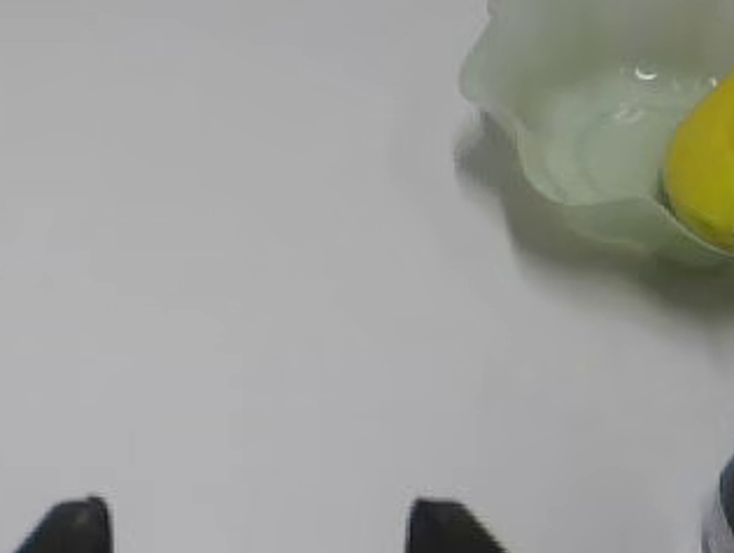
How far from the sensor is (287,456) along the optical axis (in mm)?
428

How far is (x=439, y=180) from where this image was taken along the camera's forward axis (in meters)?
0.549

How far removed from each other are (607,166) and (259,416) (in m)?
0.226

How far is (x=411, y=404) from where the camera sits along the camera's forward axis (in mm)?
451

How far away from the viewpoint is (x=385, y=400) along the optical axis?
1.482 feet

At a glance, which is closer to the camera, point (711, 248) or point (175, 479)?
point (175, 479)

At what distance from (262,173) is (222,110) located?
2.04 inches

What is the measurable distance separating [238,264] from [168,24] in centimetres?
18.9

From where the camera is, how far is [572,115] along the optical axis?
23.17 inches

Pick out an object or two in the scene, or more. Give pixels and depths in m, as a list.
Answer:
- plate [544, 108]: 0.579 m

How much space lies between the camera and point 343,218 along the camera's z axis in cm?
52.4

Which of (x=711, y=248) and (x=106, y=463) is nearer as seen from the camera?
(x=106, y=463)

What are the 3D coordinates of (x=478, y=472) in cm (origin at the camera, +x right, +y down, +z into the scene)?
(4.1, 7.3, 43.3)

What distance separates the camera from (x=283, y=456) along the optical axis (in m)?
0.427

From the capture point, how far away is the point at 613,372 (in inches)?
18.73

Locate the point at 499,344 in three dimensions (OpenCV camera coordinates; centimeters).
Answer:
(5.4, 2.8, 47.9)

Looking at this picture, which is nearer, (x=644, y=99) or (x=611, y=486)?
(x=611, y=486)

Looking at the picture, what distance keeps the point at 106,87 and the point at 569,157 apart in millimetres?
233
